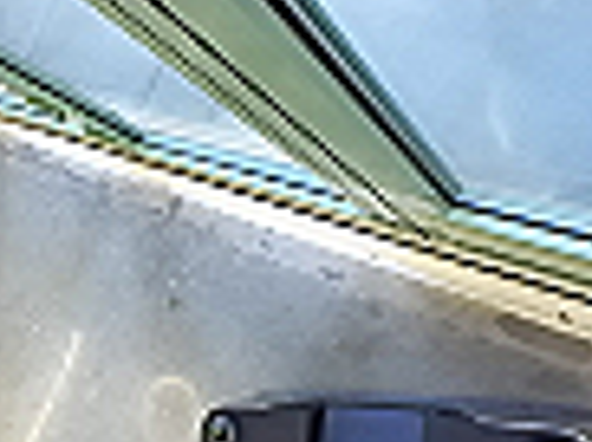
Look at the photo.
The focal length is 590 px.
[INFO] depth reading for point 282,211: 1.41 metres
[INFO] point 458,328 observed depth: 1.15 metres
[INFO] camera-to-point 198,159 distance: 1.57 metres
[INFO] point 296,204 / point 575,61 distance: 0.62 metres
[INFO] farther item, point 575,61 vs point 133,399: Point 133,399
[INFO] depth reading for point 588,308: 1.07 metres
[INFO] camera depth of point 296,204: 1.39 metres
